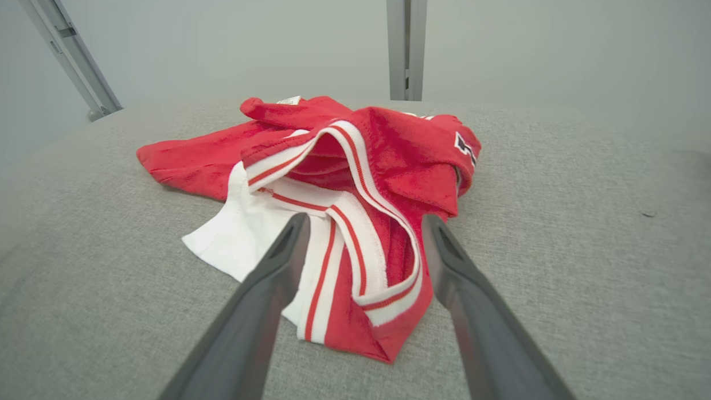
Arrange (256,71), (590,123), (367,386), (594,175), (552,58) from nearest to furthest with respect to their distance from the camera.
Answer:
(367,386)
(594,175)
(590,123)
(552,58)
(256,71)

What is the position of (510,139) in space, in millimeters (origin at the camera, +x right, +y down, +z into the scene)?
(151, -59, 274)

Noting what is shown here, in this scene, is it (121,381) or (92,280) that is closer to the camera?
(121,381)

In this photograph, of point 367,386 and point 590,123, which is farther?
point 590,123

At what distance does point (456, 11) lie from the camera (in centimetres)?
54.2

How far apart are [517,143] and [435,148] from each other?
0.146 meters

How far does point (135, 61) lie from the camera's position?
84.4cm

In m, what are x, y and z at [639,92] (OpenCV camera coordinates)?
(0.562, -0.213, 0.533)

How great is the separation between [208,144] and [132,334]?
0.190 m

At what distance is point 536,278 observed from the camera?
161 mm

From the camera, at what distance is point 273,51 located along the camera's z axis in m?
0.703

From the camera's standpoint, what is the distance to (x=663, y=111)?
54.0 centimetres

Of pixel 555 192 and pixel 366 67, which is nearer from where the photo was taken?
pixel 555 192

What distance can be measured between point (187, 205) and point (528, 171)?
0.952 feet

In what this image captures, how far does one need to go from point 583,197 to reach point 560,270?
77 millimetres

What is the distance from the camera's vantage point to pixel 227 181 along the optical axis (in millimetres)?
244

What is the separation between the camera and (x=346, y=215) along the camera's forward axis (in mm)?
176

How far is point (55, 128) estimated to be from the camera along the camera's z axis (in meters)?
0.860

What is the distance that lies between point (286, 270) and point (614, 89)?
29.48 inches

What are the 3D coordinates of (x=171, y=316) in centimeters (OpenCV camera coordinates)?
(-11.4, 7.2, 17.3)

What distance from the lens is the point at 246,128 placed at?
1.040ft

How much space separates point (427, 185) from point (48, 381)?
256mm

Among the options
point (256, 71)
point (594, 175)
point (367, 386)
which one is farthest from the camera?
point (256, 71)
